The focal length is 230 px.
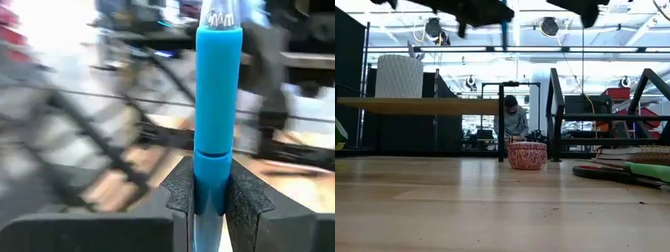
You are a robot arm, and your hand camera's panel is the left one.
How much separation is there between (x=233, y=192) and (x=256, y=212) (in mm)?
19

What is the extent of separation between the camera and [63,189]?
404mm

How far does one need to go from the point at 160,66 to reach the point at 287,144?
385mm

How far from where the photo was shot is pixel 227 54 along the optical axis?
0.215 ft

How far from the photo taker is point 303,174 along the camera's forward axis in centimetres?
49.6

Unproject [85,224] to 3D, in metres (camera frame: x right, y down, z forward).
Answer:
(-0.012, 0.015, 0.035)

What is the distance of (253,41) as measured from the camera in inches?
7.38

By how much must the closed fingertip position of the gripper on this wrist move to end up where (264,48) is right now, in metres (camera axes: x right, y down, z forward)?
(0.060, -0.084, 0.071)

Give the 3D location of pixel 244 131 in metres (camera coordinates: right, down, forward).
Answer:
(0.227, 0.015, 0.652)

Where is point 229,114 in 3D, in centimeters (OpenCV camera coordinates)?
(2.1, -0.4, 7.4)

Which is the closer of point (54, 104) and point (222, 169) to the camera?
point (222, 169)

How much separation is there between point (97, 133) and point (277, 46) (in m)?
0.235

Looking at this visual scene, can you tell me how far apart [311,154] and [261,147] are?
123 millimetres

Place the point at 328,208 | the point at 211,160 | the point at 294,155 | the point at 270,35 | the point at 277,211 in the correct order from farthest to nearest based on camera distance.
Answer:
the point at 294,155, the point at 328,208, the point at 270,35, the point at 211,160, the point at 277,211

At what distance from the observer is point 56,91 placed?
0.309 metres

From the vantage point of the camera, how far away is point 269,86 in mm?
163

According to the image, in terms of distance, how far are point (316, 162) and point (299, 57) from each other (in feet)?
1.392

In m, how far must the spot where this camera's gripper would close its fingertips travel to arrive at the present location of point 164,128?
0.507

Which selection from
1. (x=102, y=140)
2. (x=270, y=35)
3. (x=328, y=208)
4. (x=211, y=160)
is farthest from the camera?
(x=328, y=208)

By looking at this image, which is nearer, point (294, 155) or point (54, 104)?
point (54, 104)

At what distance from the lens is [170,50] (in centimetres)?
86.0

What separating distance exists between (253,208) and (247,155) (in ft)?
1.788

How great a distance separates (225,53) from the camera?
0.065m

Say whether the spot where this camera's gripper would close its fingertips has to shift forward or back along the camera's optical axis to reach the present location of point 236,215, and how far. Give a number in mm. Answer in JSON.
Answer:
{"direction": "back", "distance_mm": 34}

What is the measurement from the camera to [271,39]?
180 millimetres

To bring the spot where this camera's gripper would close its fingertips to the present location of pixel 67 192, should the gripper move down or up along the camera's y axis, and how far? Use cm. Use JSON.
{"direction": "down", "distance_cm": 9.6}

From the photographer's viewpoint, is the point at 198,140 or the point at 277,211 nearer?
the point at 277,211
